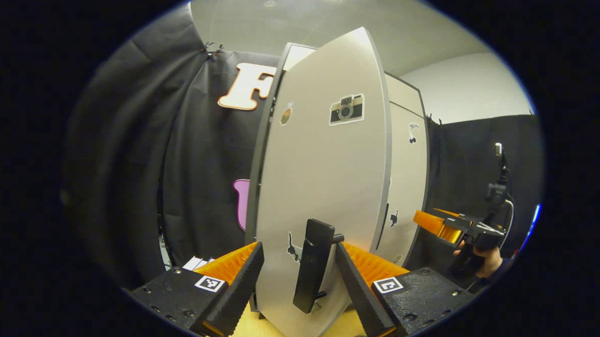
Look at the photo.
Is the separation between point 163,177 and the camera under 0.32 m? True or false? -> False
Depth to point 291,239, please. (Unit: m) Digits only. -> 0.198
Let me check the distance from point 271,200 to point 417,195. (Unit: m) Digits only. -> 0.373
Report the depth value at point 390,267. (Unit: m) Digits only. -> 0.079
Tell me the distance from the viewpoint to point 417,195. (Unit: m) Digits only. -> 0.347
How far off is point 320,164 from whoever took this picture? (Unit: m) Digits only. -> 0.183
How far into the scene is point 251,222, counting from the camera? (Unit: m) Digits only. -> 0.274
